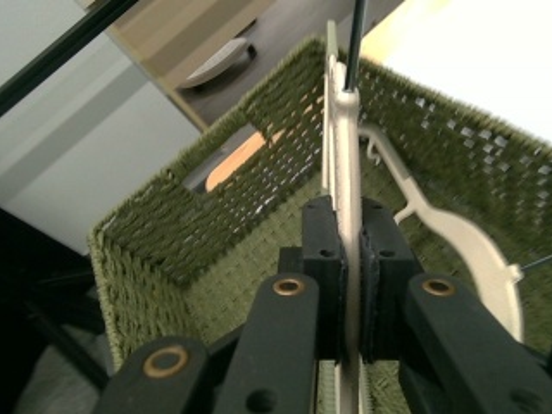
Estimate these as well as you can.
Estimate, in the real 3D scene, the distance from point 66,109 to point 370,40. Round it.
approx. 105 cm
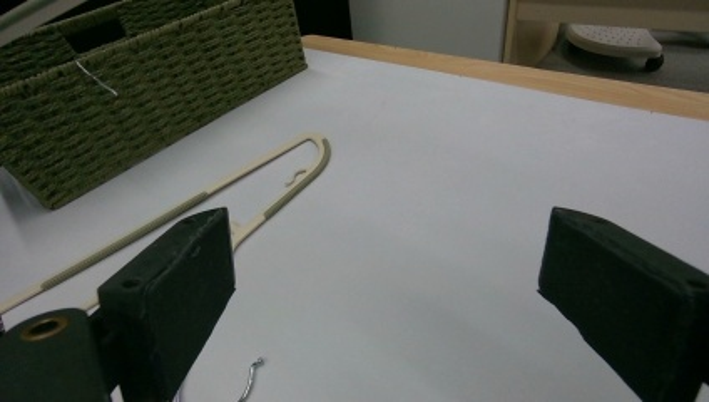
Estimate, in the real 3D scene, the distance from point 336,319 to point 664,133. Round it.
approx. 32 cm
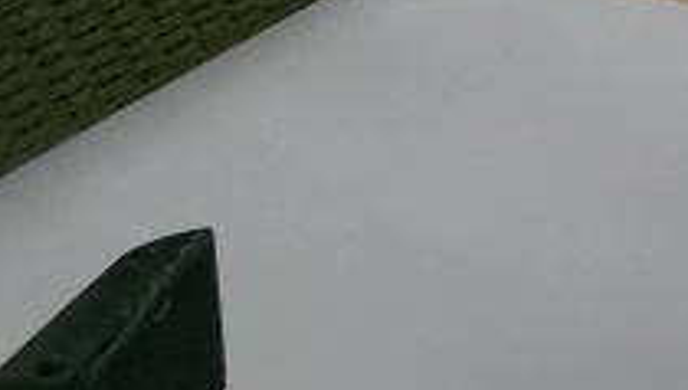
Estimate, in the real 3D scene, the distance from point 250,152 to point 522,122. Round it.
approx. 15 cm
